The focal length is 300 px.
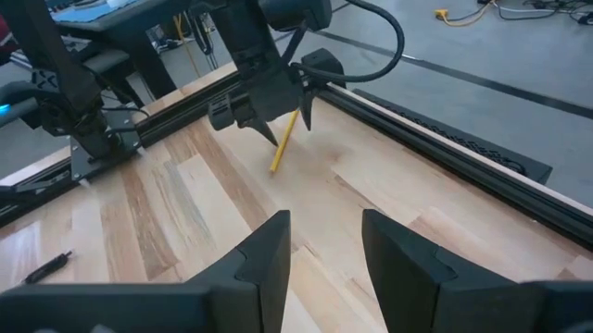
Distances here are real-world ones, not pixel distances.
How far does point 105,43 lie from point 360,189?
0.862 meters

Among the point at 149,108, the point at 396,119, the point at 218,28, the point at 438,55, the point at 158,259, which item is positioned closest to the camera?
the point at 218,28

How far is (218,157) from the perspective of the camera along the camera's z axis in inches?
19.28

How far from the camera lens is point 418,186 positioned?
0.355 meters

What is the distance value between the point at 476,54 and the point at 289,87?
226.8 cm

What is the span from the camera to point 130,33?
0.828m

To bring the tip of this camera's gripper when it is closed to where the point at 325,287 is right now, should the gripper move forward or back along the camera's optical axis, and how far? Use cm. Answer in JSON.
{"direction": "forward", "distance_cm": 18.7}

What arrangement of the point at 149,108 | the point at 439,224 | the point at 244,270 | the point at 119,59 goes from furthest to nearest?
the point at 119,59
the point at 149,108
the point at 439,224
the point at 244,270

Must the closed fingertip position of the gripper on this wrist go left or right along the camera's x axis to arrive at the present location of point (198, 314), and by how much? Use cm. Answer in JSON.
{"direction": "left", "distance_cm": 2.2}

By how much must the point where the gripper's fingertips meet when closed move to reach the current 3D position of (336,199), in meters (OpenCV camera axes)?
(0.038, 0.020, 0.262)

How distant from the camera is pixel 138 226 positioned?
1.378ft

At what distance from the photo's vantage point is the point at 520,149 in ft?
4.715

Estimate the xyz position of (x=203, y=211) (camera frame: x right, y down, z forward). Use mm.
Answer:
(-128, 59, 411)

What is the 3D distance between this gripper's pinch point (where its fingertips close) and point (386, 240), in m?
0.031

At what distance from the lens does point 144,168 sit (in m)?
0.516

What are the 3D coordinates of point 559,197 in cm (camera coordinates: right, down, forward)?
(25.5, 2.8, 29.0)

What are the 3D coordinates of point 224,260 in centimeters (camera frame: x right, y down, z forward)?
(-1.6, 2.1, 6.8)

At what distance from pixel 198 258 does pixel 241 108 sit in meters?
0.196

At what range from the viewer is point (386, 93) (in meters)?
2.017

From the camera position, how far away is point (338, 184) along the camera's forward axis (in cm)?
38.8

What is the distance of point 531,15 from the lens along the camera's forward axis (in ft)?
7.541

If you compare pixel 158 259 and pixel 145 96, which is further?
pixel 145 96

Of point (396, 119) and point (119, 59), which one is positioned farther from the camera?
point (119, 59)

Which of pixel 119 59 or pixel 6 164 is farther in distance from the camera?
pixel 6 164

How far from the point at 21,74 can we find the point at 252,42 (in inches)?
37.75

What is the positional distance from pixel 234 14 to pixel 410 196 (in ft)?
0.926

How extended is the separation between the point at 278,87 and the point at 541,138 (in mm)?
1633
